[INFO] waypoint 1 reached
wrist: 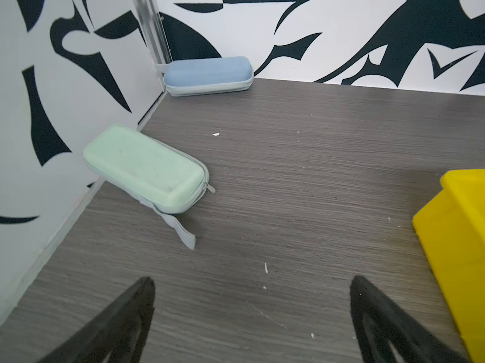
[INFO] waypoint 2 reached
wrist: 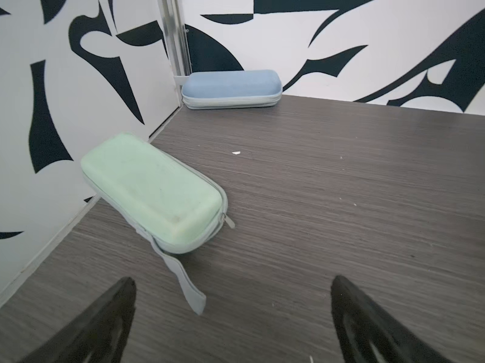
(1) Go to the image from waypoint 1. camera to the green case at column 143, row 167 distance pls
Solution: 250 mm or so.
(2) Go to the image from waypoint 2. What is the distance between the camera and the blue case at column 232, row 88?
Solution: Estimated at 348 mm.
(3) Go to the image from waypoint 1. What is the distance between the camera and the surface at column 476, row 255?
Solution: 164 mm.
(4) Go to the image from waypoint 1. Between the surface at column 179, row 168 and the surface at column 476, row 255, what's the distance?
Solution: Looks like 293 mm.
